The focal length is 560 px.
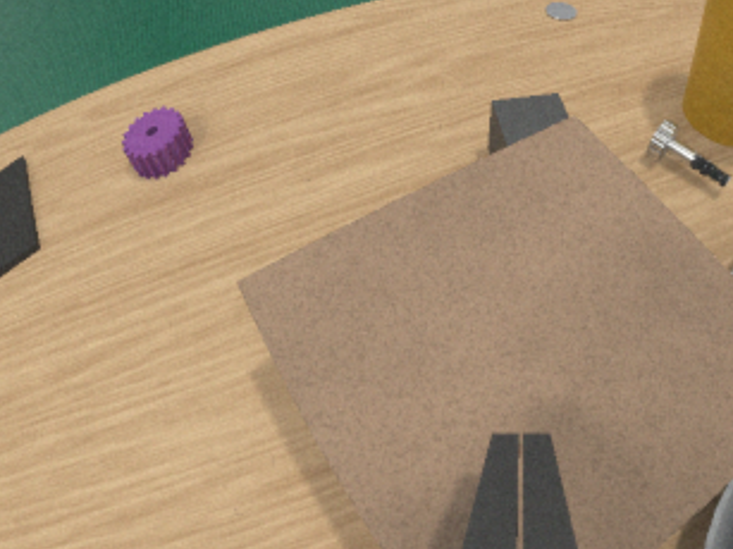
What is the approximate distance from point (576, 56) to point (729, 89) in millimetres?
113

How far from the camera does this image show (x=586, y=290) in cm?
17.2

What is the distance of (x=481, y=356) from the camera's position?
16.6 cm

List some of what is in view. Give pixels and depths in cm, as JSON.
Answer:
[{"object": "bolt", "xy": [684, 153], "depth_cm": 26.0}, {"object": "box", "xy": [526, 344], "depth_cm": 16.6}]

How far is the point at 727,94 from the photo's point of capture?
0.808ft

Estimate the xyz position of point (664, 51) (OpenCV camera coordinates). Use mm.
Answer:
(200, -155, 325)

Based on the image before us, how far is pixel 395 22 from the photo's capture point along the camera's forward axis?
0.364 metres

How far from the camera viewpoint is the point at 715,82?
24.9 cm

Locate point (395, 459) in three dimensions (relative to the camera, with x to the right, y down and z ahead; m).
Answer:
(0.006, 0.052, 0.155)

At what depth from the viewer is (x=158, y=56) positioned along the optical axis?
1647mm

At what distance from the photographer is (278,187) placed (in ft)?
0.986

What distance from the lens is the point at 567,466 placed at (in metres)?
0.146
